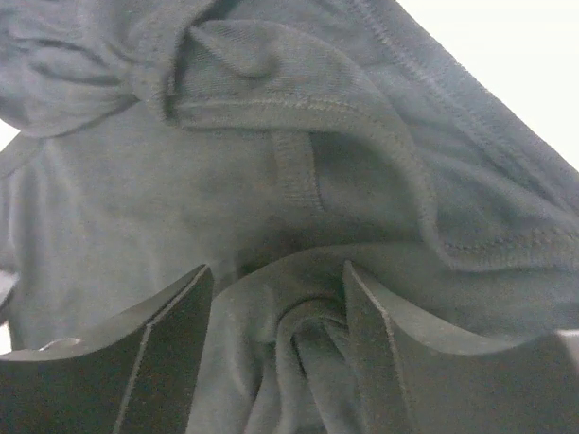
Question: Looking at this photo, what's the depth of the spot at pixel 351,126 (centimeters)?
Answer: Roughly 12.9 centimeters.

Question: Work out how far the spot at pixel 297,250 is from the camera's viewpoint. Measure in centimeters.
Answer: 15.5 centimeters.

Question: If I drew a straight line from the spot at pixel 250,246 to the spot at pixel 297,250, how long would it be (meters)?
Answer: I get 0.023 meters.

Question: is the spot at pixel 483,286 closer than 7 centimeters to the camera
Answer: No

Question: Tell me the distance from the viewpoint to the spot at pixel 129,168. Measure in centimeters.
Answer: 18.5 centimeters from the camera.

